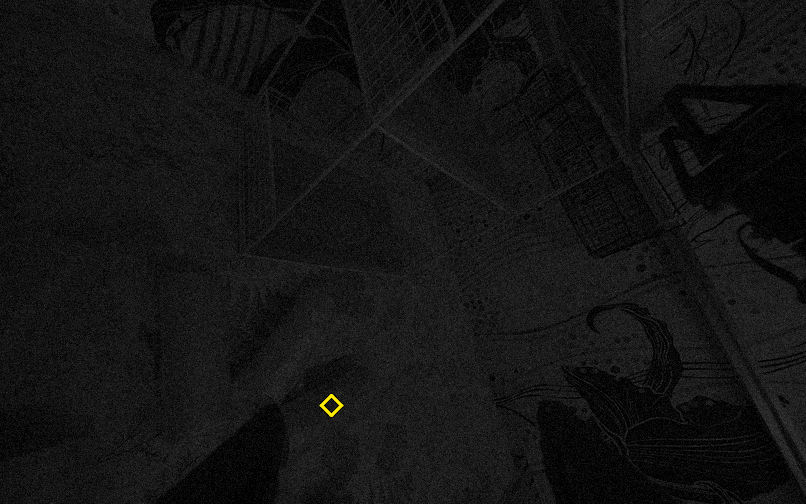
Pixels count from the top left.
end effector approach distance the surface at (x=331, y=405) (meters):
0.149
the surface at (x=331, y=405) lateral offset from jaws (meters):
0.085 to the left
